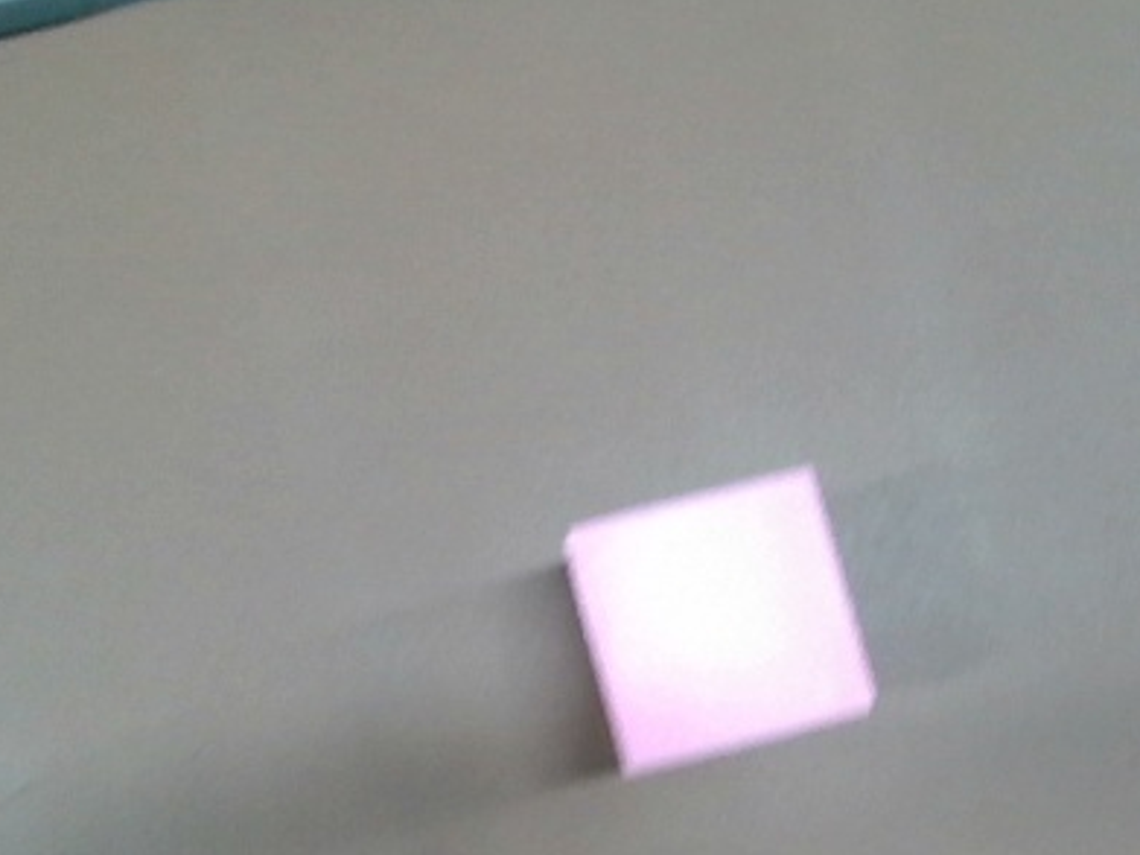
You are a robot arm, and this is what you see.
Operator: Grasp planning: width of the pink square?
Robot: 6.3 centimetres
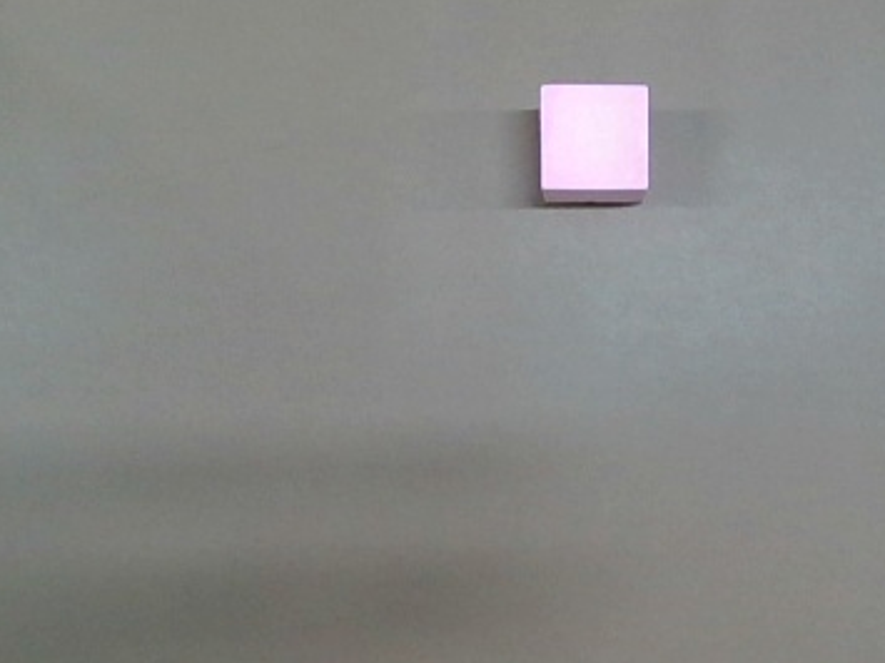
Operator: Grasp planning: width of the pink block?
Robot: 6.0 centimetres
